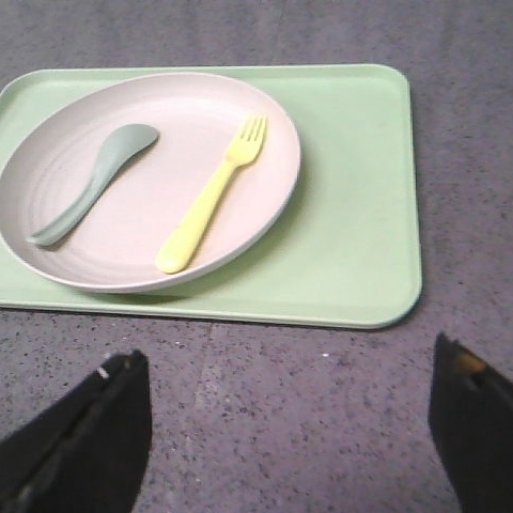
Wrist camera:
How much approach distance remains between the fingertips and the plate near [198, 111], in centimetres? 37.0 centimetres
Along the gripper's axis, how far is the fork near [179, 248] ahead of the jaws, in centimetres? 23.7 centimetres
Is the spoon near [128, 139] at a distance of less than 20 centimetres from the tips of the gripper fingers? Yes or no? no
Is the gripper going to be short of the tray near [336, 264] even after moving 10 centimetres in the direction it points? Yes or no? yes
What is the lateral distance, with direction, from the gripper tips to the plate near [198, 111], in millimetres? left 74 millimetres
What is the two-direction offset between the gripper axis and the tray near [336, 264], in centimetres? right 3.5 centimetres, then down 6.4 centimetres
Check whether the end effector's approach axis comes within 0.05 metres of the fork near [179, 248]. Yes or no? no
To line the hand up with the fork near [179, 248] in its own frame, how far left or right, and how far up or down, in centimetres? left 7.1 centimetres, then down 5.8 centimetres
